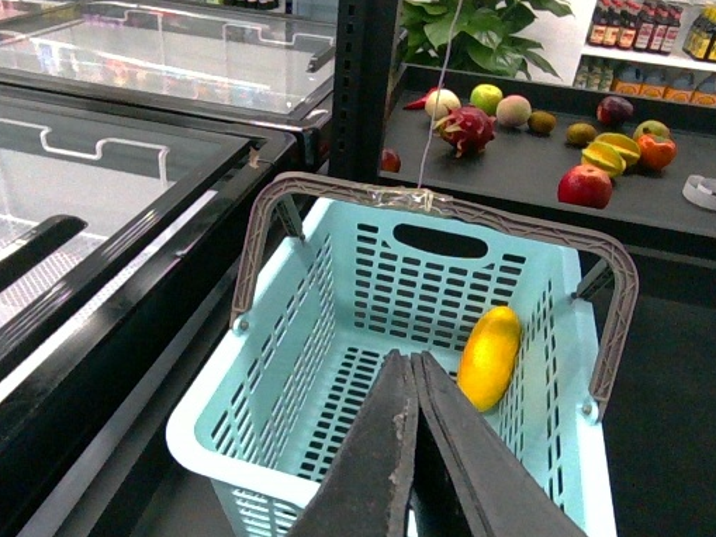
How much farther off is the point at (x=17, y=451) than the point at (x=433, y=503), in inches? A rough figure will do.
12 inches
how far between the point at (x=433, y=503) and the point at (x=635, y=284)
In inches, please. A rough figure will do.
14 inches
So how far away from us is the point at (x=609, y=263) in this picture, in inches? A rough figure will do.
15 inches
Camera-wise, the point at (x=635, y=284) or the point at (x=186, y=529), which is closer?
the point at (x=635, y=284)
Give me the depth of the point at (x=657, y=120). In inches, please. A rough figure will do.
59 inches
